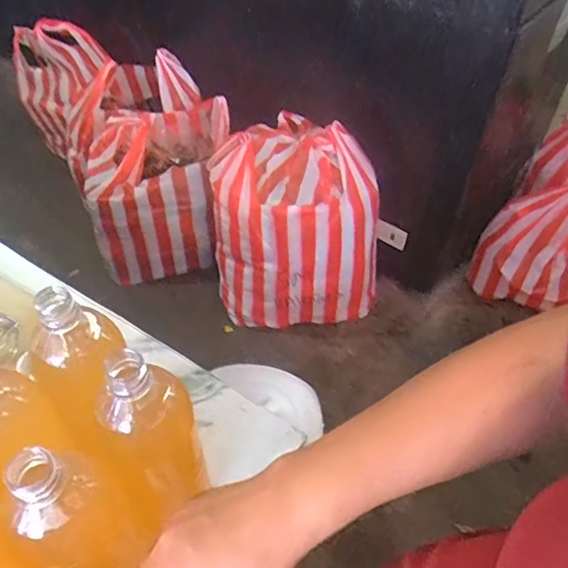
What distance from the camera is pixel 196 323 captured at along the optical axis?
5.807 ft

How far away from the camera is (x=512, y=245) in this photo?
1472 millimetres

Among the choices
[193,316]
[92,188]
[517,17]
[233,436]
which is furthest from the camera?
[193,316]

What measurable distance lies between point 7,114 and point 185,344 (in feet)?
3.967

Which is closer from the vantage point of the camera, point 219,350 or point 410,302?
point 410,302

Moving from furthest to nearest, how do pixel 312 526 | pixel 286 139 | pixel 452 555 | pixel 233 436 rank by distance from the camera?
pixel 286 139
pixel 233 436
pixel 312 526
pixel 452 555

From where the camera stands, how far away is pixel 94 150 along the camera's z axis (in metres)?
1.504

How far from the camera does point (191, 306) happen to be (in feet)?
5.689

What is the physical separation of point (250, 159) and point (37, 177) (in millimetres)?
1355

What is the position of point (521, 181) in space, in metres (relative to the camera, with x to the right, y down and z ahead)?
(0.748, -0.324, 1.675)

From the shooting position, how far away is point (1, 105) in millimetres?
2106

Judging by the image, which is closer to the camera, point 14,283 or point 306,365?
point 14,283

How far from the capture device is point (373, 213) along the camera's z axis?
53.79 inches

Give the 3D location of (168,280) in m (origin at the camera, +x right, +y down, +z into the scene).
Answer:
(-0.365, -0.012, 1.673)

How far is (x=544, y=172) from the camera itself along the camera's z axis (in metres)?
1.622

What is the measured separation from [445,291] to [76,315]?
4.329 ft

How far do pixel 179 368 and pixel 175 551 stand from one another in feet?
1.163

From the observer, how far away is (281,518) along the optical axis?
1.037 feet

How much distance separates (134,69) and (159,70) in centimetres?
27.6

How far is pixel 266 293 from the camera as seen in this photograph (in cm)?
146.8

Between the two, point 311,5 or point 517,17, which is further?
point 311,5

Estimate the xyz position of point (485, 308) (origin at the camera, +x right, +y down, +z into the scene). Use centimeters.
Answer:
(59.7, 7.3, 157.4)

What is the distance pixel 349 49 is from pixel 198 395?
1.089 metres
